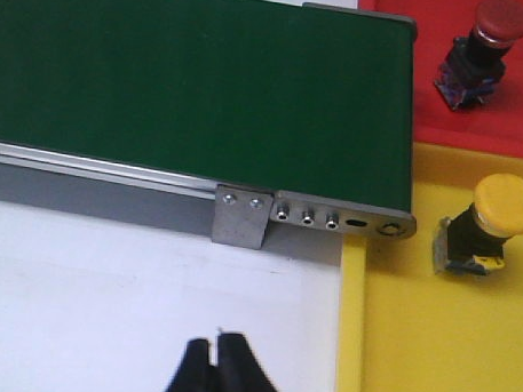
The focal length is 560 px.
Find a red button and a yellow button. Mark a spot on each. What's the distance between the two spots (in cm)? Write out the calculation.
Red button: pixel (504, 20), depth ≈ 37.6 cm
Yellow button: pixel (508, 205), depth ≈ 31.3 cm
Difference in the image plane ≈ 12.9 cm
Depth difference = 37.6 - 31.3 = 6.3 cm
Total distance = √(difference in the image plane² + depth difference²) = √(12.9² + 6.3²) = 14.4 cm
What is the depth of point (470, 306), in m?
0.363
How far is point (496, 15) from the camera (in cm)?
37.8
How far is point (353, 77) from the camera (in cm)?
35.8
